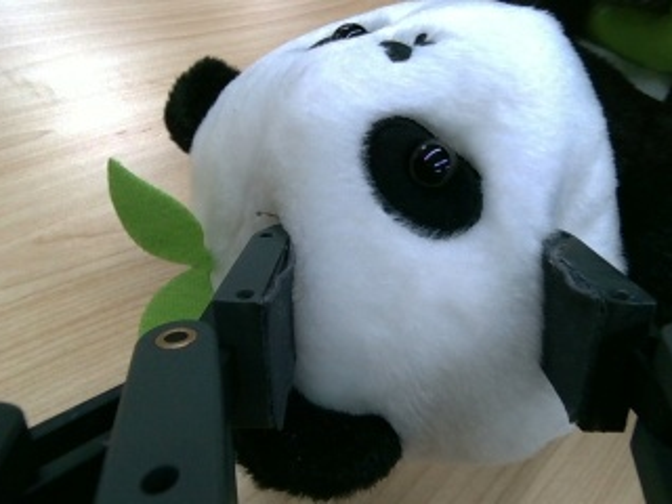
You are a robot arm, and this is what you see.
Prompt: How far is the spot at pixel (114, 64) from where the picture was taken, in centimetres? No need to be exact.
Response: 24

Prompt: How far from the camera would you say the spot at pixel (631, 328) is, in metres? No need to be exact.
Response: 0.07

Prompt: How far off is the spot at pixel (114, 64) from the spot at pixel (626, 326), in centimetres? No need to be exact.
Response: 26

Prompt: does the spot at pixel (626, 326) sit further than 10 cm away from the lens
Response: No.

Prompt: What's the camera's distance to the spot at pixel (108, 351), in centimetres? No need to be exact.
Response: 15

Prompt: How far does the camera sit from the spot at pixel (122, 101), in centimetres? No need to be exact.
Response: 22

